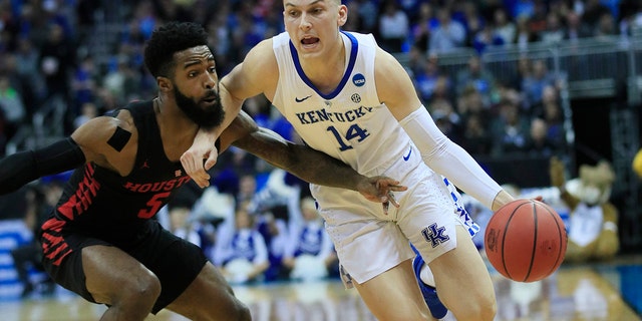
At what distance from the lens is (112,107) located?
15.1 metres

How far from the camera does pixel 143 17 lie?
18.2 m

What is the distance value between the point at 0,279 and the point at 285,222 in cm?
429

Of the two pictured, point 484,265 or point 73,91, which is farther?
point 73,91

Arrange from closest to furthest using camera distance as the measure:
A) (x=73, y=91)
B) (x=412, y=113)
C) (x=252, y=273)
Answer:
(x=412, y=113)
(x=252, y=273)
(x=73, y=91)

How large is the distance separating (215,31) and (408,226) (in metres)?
12.7

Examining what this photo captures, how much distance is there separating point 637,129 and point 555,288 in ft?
15.4

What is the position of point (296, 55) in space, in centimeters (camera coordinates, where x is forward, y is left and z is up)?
(514, 15, 62)

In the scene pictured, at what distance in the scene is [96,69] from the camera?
1780 cm

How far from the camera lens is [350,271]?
532 cm

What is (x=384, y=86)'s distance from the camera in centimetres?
502

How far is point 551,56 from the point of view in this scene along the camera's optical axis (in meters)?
14.9

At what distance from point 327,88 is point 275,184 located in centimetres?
793

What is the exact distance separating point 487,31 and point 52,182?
26.4 ft

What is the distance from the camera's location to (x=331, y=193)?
5461 millimetres

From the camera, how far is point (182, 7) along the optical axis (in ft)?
59.7

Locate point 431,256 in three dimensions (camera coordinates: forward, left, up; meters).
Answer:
(5.19, -0.66, -0.57)

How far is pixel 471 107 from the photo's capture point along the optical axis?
13.6 meters

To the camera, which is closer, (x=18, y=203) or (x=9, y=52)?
(x=18, y=203)

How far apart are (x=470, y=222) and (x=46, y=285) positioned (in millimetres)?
9069

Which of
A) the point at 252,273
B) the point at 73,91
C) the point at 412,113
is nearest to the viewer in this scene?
the point at 412,113

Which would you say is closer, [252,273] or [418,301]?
[418,301]

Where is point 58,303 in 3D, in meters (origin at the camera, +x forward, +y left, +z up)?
(11.60, 3.50, -1.91)
